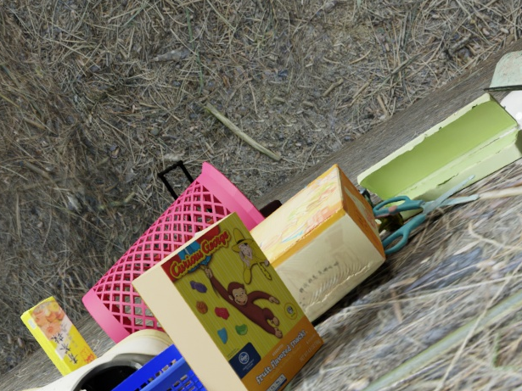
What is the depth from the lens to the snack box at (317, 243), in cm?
76.4
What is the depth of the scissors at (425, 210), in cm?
79.2
